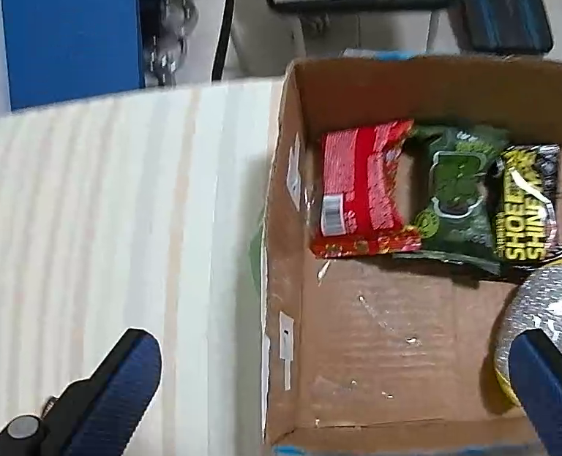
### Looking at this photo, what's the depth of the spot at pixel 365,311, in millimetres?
Approximately 327 mm.

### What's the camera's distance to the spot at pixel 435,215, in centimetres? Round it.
Approximately 30 cm.

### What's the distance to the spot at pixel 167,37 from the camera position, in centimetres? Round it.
Approximately 82 cm.

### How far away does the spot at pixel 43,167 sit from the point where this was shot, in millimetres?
Approximately 429 mm.

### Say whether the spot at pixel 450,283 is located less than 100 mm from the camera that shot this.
No.

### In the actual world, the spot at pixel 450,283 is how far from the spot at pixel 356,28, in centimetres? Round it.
Approximately 112 cm.

